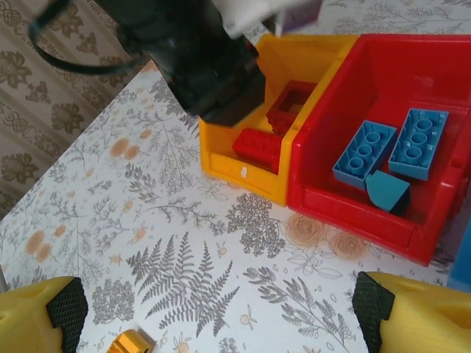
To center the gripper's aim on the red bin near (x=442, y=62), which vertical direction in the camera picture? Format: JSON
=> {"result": "up"}
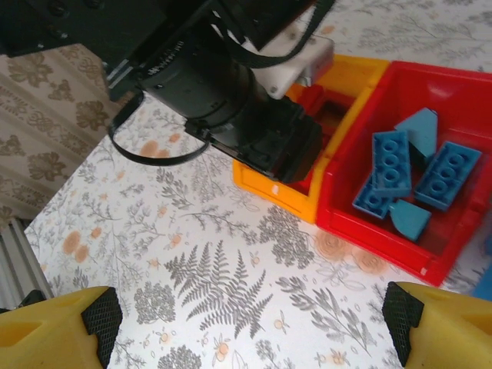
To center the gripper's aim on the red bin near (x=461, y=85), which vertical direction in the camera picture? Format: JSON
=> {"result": "up"}
